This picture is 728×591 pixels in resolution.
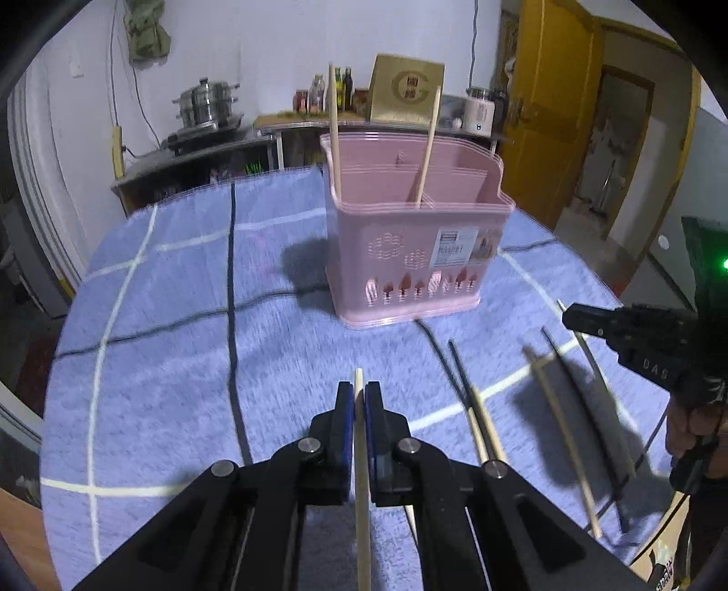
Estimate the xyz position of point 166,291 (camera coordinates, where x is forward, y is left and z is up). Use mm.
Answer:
(259, 219, 30)

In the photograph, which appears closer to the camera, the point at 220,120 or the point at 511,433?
the point at 511,433

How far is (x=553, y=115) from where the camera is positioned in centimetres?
99.5

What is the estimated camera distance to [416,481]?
0.07m

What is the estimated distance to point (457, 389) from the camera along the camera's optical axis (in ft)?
0.67

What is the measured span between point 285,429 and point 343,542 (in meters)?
0.09

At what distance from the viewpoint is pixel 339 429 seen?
0.09 metres

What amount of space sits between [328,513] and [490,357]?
179 millimetres

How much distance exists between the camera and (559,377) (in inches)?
8.22

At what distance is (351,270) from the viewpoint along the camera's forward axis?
0.20m

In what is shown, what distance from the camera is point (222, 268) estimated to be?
0.28 metres

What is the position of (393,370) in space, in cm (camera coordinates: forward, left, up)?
(21.2, -2.5, -4.0)

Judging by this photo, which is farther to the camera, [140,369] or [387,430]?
[140,369]

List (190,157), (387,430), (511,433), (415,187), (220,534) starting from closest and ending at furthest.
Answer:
(220,534), (387,430), (511,433), (415,187), (190,157)

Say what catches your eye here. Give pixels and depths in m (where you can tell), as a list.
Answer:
- pale chopstick (362, 478)
- blue checked cloth (182, 364): 0.201 m
- pink basket (410, 255): 0.202 m

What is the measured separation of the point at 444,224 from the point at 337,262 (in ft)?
0.28

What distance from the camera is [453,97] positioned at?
103.0 centimetres

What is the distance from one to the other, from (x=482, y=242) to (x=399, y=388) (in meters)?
0.14
